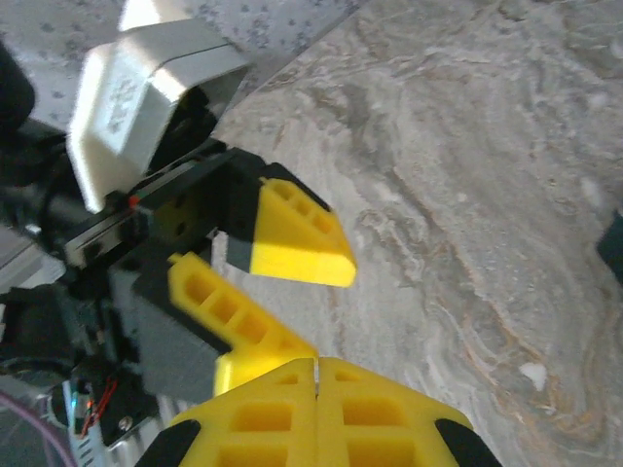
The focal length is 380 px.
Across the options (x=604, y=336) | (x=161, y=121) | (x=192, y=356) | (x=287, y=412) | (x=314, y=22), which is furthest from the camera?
(x=314, y=22)

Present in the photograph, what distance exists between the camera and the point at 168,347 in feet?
0.419

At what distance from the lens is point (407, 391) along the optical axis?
73 millimetres

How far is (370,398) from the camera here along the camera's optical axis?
71 mm

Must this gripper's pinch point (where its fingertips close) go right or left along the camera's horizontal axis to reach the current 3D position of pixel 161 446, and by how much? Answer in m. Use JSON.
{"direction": "left", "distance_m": 0.024}

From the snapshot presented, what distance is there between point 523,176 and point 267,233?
1.036ft

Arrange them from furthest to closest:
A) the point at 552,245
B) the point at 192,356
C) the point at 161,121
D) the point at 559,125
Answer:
the point at 559,125 → the point at 552,245 → the point at 192,356 → the point at 161,121

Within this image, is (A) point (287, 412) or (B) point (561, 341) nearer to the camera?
(A) point (287, 412)

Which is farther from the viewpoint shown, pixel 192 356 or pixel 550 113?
pixel 550 113

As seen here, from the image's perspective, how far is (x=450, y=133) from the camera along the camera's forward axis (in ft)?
1.437

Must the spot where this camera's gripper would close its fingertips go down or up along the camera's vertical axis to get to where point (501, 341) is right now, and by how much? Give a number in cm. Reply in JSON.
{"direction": "down", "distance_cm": 5.8}

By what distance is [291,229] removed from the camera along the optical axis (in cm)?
17.9

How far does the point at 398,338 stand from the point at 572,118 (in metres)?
0.292

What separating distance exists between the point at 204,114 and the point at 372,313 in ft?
0.962

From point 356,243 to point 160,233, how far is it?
29.1 centimetres

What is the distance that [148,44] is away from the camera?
92 mm

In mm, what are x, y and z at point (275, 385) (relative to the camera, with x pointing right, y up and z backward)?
(-8, -31, -77)

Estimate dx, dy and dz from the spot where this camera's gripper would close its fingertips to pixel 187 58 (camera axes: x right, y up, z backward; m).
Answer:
(-0.033, 0.080, -0.003)

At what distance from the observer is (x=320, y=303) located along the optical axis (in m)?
0.405

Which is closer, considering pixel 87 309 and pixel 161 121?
pixel 161 121

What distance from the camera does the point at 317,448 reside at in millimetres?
57

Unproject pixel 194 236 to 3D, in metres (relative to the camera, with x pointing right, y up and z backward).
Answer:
(-0.056, -0.002, -0.177)

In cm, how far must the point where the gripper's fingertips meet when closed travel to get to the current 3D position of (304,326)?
31.4

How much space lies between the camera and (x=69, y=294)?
5.55 inches

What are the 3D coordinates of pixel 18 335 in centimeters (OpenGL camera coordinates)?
(-12.6, -4.4, -16.1)

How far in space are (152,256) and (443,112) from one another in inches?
16.25

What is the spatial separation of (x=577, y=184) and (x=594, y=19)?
22.2 cm
